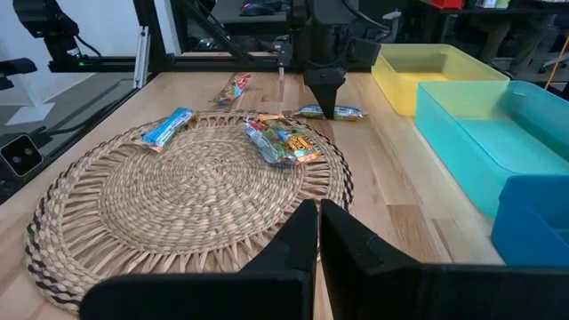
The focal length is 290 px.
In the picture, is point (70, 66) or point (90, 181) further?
point (70, 66)

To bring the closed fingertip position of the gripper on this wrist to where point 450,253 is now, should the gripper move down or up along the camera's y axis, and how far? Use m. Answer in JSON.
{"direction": "down", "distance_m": 0.075}

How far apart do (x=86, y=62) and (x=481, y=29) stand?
2.718 meters

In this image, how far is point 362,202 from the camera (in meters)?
0.332

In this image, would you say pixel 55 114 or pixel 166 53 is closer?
pixel 55 114

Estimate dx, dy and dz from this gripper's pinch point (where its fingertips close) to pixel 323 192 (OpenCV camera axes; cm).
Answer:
(1.0, 1.9, 22.6)

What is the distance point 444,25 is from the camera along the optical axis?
2.223m

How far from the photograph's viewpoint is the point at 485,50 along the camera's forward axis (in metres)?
2.265

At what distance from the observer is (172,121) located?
43.2 centimetres

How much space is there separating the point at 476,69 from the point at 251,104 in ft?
1.571

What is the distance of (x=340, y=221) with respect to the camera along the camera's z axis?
0.076 metres

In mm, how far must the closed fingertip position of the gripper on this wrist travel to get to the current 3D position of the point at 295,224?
39

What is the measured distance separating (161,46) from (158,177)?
0.485 m

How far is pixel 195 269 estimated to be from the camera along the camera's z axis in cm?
25.0

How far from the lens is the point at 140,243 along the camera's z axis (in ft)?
0.903

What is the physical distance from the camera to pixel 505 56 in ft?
8.052

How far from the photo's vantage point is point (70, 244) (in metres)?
0.274

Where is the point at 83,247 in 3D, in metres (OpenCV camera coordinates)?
(-0.231, 0.087, 0.272)

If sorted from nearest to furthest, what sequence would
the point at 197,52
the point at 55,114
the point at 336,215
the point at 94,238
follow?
the point at 336,215, the point at 94,238, the point at 55,114, the point at 197,52

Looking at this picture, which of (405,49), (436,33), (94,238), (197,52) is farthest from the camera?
(436,33)

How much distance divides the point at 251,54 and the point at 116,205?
58.3 centimetres

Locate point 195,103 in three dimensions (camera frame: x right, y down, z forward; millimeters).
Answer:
(-238, -127, 560)

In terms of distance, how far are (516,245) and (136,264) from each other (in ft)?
1.190

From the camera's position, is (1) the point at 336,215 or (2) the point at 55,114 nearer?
(1) the point at 336,215

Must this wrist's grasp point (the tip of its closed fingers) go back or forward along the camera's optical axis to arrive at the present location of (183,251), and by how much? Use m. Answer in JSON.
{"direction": "forward", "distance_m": 0.158}

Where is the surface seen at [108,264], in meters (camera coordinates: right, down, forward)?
(-0.194, 0.099, 0.257)

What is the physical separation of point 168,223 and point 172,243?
31 millimetres
